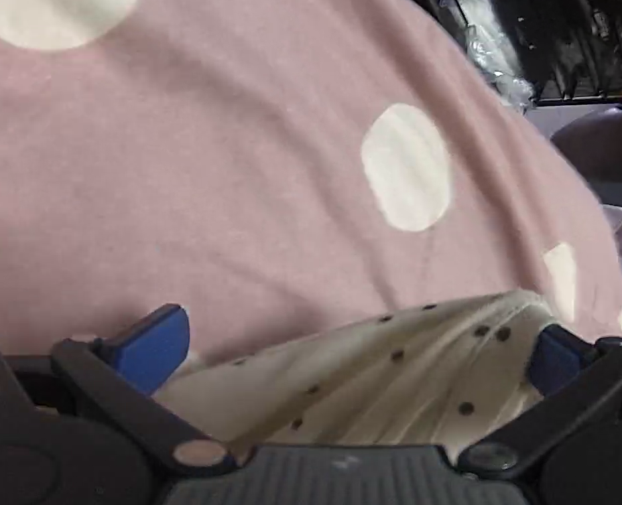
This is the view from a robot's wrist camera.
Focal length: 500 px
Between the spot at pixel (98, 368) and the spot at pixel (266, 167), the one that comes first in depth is the spot at pixel (98, 368).
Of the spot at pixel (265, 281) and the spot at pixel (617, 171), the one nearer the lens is the spot at pixel (265, 281).
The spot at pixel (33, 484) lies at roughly 5.4 centimetres from the camera.
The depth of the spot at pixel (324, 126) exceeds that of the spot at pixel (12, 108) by 8.2 centimetres.
